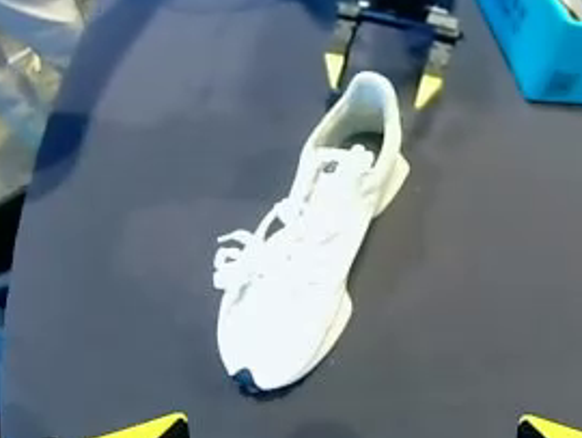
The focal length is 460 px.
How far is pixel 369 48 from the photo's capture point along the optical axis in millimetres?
577

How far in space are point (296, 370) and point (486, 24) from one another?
56.2 cm

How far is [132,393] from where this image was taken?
388 mm

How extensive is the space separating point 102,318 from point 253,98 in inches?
12.10

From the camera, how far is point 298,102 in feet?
1.76

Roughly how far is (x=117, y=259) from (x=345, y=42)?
0.33 metres

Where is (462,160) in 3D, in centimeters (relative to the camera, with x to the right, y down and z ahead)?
(19.0, -6.8, 48.2)

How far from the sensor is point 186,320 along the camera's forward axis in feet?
1.37

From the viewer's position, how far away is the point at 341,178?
1.287 feet

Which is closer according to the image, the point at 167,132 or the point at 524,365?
the point at 524,365

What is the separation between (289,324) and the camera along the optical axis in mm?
361

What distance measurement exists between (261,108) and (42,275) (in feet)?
1.05

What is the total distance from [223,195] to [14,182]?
1.46m

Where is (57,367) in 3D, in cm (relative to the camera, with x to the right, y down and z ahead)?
(-24.4, 14.3, 40.3)

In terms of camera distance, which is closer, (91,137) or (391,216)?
(391,216)

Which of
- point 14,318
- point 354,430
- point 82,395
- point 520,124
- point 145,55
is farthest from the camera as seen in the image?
point 145,55

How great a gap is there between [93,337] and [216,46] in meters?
0.41

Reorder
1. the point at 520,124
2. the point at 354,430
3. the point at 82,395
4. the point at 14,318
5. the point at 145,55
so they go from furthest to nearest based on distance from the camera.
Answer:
the point at 145,55 > the point at 520,124 > the point at 14,318 > the point at 82,395 > the point at 354,430

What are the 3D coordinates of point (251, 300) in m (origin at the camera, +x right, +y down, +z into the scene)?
(-0.033, 0.067, 0.369)

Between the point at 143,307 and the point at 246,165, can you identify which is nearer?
the point at 143,307

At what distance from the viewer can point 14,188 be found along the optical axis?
151.0 cm

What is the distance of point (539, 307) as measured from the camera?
39.5cm

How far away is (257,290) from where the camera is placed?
36.9 centimetres
